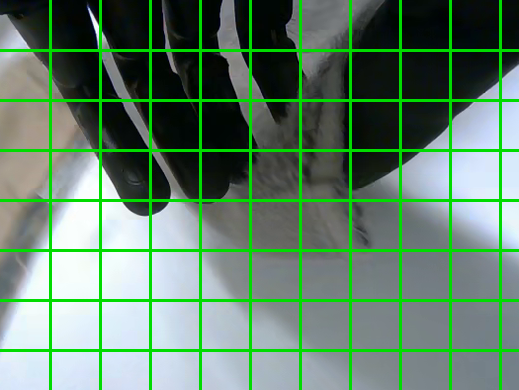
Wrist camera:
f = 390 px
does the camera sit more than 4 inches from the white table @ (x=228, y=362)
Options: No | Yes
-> Yes
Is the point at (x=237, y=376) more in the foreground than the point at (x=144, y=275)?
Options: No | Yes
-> Yes
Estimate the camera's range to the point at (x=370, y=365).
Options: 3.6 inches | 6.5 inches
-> 6.5 inches
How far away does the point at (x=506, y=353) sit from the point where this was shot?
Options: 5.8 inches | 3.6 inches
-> 5.8 inches
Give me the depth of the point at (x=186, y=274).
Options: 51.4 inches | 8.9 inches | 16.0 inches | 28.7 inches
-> 8.9 inches
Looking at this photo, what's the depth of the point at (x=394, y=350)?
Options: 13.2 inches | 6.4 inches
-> 6.4 inches
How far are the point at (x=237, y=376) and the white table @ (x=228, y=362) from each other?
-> 0.4 inches.
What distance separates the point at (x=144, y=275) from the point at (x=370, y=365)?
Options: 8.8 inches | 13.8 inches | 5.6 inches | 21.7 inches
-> 5.6 inches
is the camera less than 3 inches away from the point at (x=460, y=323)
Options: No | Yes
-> No
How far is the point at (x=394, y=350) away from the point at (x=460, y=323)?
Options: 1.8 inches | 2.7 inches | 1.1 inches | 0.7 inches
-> 1.1 inches
